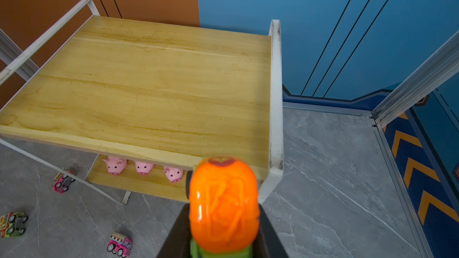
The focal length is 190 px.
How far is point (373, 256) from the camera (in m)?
0.408
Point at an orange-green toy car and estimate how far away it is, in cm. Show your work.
Position in the image: (223, 204)
Endpoints: (189, 219), (259, 217)
Size in the image = sqrt((259 - 189)^2 + (219 - 217)^2) = 70 px
Actual size ≈ 2.5 cm
Depth = focal length * actual size / size in the image = 190 * 2.5 / 70 = 6.8 cm
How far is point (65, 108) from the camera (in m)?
0.205
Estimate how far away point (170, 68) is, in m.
0.241
